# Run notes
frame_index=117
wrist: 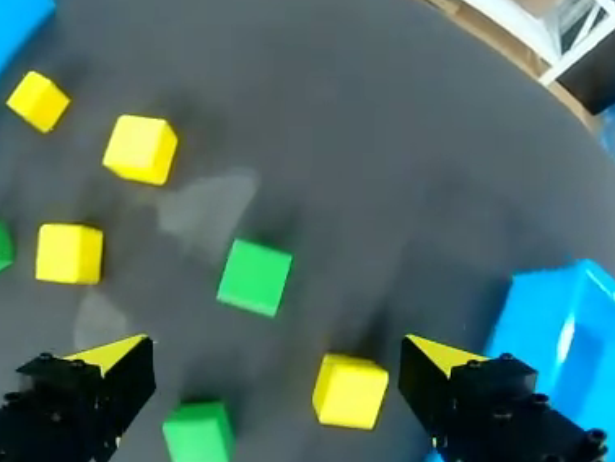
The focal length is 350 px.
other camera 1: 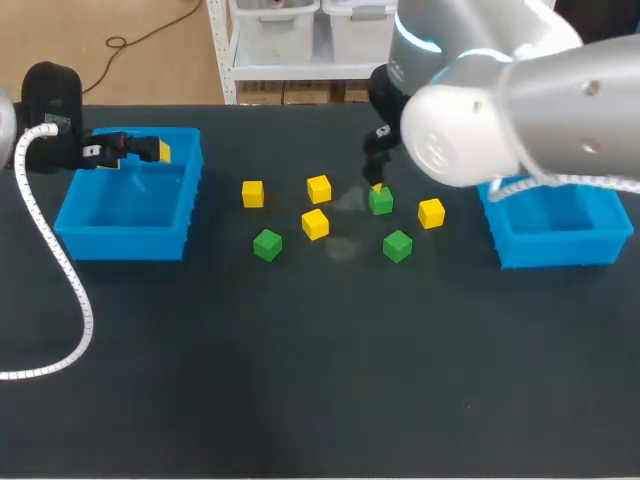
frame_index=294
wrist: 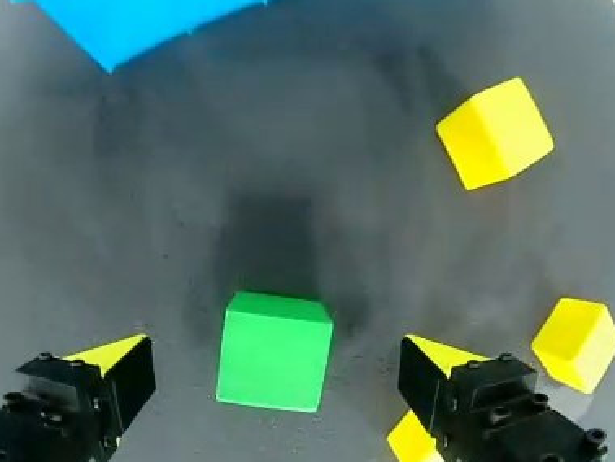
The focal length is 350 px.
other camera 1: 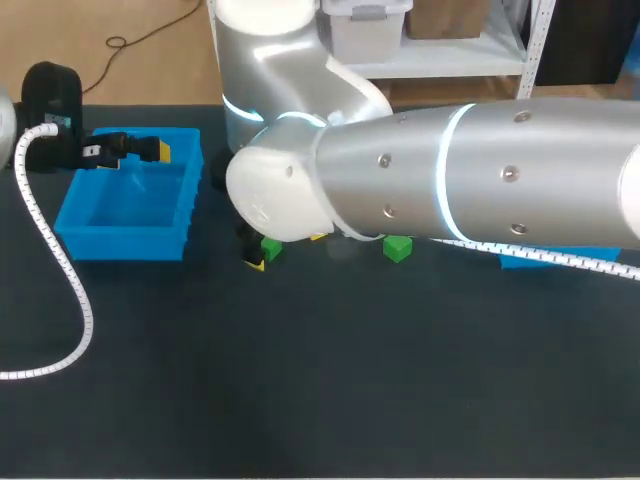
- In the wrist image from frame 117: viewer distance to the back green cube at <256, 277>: 161 mm.
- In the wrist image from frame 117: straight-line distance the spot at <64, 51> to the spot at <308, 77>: 206 mm.
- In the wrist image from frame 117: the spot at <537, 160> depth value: 224 mm.
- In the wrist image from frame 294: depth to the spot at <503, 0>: 125 mm.
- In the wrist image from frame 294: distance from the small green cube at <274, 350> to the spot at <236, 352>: 10 mm.
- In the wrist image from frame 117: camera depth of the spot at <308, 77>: 214 mm.
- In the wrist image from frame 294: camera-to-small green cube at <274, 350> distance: 84 mm.
